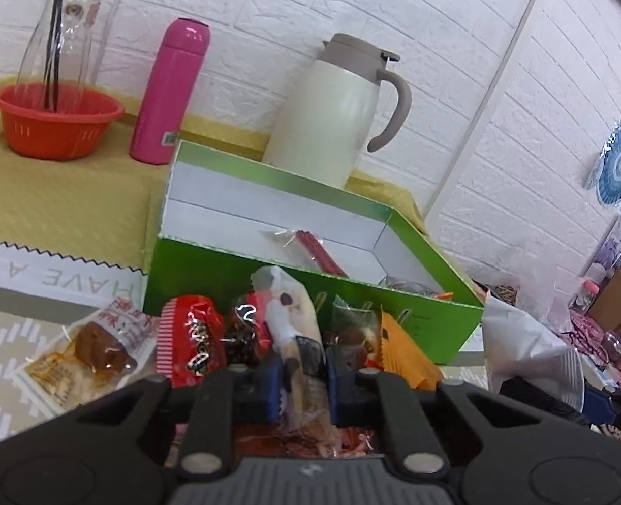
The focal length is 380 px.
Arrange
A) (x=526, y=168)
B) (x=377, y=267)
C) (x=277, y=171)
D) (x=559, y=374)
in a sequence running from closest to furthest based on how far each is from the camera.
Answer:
1. (x=559, y=374)
2. (x=277, y=171)
3. (x=377, y=267)
4. (x=526, y=168)

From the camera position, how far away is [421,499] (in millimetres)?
49

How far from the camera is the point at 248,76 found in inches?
21.08

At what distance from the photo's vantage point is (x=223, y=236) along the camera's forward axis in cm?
38.2

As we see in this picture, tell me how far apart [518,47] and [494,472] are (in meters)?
0.815

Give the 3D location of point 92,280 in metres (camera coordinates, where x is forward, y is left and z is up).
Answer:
(0.243, 0.159, -0.020)

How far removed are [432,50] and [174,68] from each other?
44.3cm

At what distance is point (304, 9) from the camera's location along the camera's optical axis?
19.57 inches

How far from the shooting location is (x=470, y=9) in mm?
552

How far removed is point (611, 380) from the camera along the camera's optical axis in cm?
66.6

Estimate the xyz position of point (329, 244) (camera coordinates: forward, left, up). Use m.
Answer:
(0.472, -0.024, 0.010)

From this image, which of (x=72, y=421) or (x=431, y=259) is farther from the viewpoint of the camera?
(x=431, y=259)

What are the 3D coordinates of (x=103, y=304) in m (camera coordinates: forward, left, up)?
(0.229, 0.141, -0.035)

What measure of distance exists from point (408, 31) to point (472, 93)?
19.1 cm

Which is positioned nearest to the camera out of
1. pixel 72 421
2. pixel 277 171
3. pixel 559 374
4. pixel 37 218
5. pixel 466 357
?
pixel 72 421

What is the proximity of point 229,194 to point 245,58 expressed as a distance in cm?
25.3

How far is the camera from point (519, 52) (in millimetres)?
610

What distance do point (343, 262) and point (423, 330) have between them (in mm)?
161

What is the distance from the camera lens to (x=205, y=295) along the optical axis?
23.2 centimetres

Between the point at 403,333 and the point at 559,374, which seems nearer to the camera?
the point at 559,374

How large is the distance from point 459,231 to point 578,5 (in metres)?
0.658

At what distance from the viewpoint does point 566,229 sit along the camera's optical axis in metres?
0.965
